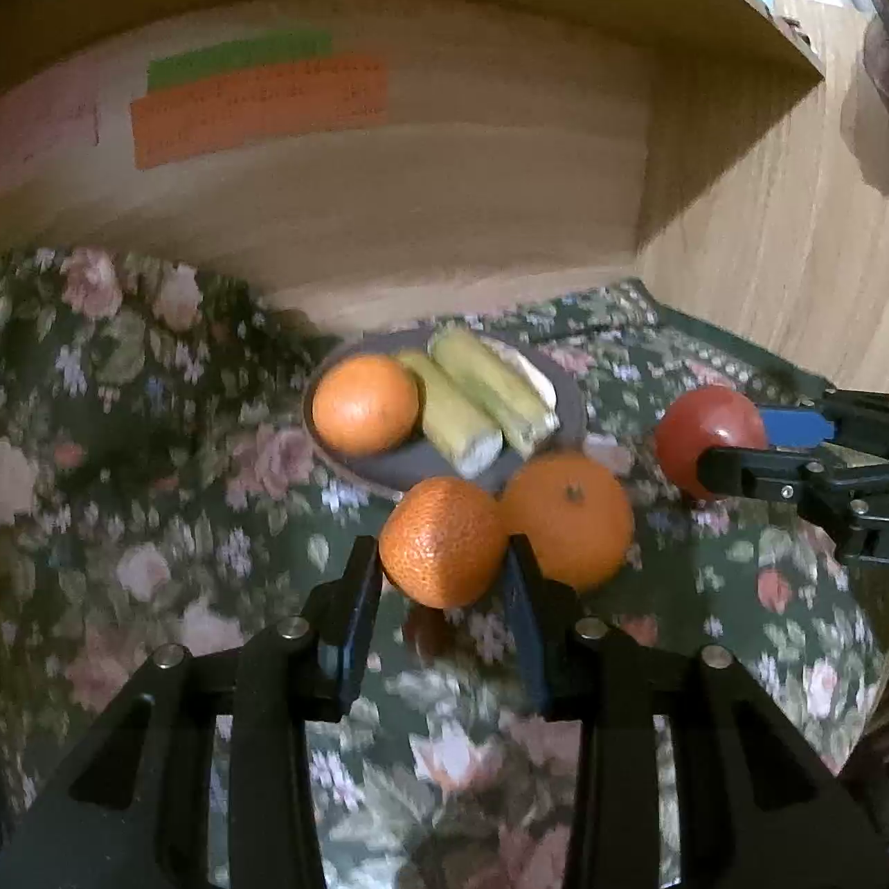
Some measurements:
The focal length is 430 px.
Q: Dragging the mouse pointer from the small red tomato seen at (703, 419) to the large round orange seen at (441, 543) in this image, which way would it move, left or right?
A: Left
Q: If the small red tomato seen at (703, 419) started tipping sideways toward the large round orange seen at (441, 543), which side of the small red tomato seen at (703, 419), left or right as the camera sees it, would need a brace?
A: Left
